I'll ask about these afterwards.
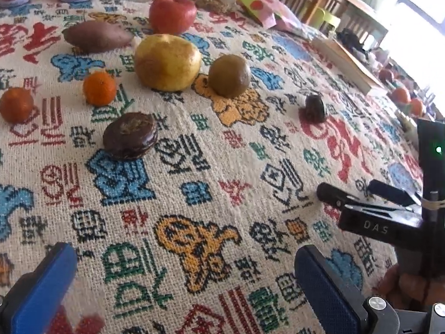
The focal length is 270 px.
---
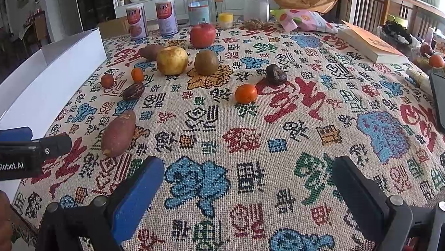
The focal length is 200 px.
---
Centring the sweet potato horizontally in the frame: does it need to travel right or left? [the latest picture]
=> right
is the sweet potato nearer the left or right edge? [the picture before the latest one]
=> left
